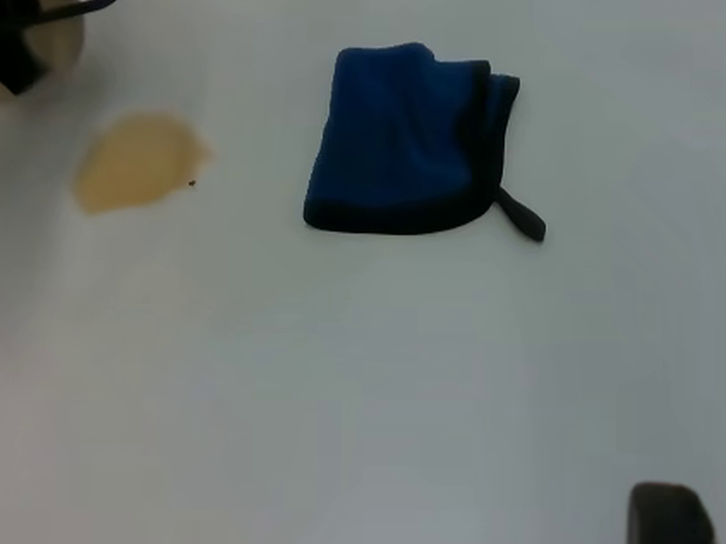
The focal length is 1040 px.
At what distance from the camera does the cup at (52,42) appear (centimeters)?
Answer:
59.8
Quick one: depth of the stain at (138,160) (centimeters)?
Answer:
60.2
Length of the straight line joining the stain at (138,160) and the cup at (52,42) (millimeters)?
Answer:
82
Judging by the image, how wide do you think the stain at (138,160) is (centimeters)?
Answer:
7.6
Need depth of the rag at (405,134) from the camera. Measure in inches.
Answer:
23.2
